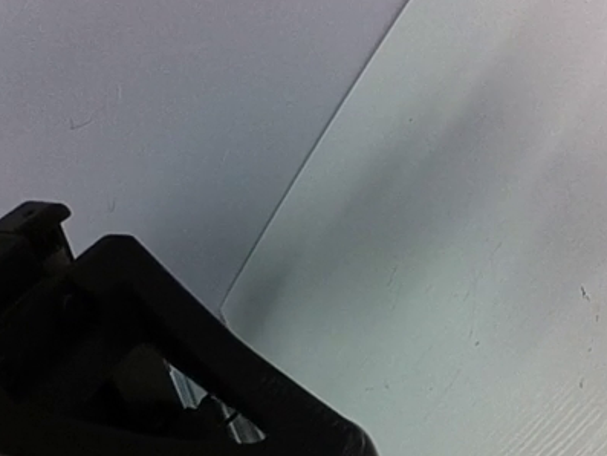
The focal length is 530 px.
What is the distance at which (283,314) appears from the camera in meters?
0.499

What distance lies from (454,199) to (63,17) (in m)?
0.342

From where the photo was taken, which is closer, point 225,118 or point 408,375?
point 408,375

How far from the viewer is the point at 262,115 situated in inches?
19.54

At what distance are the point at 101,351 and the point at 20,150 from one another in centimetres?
38.7

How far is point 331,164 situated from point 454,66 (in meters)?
0.155

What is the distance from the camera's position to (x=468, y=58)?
1.317 ft

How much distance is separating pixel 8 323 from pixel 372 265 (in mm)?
349

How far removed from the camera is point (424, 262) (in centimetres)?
38.0

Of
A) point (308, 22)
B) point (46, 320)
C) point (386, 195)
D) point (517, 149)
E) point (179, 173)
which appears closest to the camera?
point (46, 320)

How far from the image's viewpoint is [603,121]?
0.959 ft

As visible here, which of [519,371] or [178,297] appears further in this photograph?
[519,371]

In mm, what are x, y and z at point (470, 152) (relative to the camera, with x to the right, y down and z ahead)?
(122, -57, 374)

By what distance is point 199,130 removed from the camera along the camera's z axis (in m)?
0.480

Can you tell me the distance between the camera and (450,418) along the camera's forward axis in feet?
1.058

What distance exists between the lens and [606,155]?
286 millimetres

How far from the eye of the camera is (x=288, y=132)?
1.697ft

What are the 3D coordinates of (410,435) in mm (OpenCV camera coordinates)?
(74, 144, 343)

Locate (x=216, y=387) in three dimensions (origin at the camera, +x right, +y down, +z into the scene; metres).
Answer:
(-0.016, 0.029, 0.092)

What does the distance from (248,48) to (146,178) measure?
0.153 meters

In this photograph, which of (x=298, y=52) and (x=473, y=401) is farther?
(x=298, y=52)

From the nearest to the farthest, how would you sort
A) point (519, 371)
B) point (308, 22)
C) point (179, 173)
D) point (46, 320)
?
point (46, 320) < point (519, 371) < point (308, 22) < point (179, 173)

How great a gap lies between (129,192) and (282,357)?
0.700 feet
